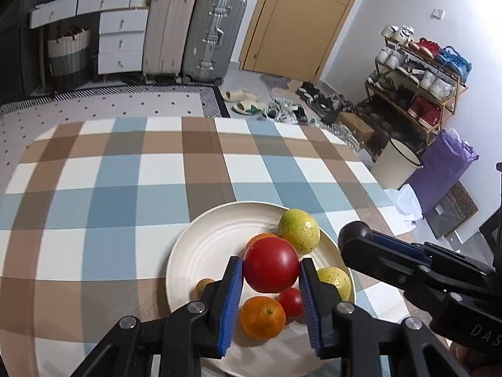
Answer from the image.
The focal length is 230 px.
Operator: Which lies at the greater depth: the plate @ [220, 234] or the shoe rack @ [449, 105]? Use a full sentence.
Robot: Between the plate @ [220, 234] and the shoe rack @ [449, 105], the one lying at greater depth is the shoe rack.
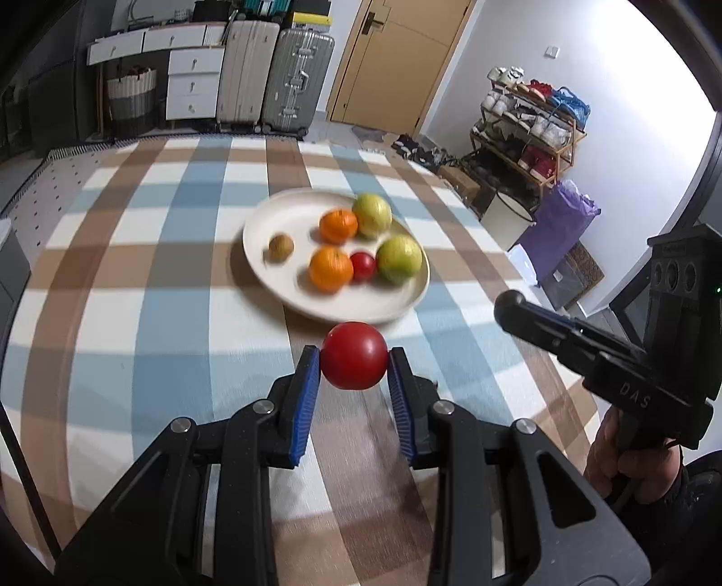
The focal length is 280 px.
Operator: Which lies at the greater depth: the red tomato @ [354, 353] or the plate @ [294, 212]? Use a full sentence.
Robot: Between the red tomato @ [354, 353] and the plate @ [294, 212], the one lying at greater depth is the plate.
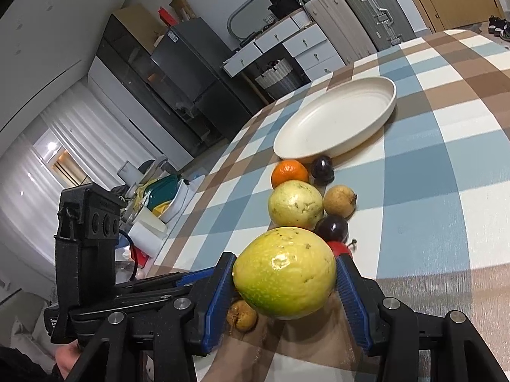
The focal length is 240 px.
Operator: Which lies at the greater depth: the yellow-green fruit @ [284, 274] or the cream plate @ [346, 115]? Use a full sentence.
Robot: Between the yellow-green fruit @ [284, 274] and the cream plate @ [346, 115], the one lying at greater depth is the cream plate.
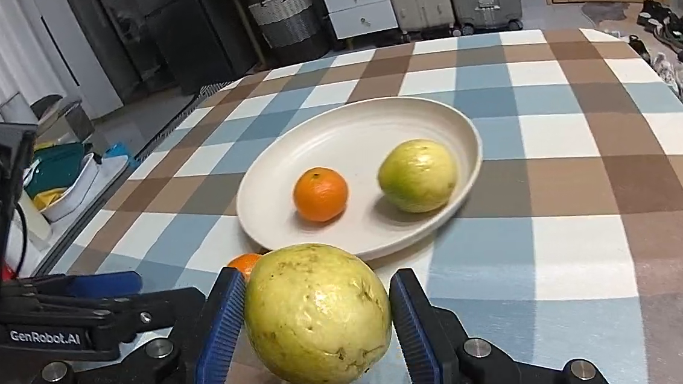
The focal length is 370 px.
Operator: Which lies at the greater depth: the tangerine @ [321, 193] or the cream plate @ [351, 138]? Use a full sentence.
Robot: Between the tangerine @ [321, 193] and the cream plate @ [351, 138], the one lying at greater depth is the cream plate.
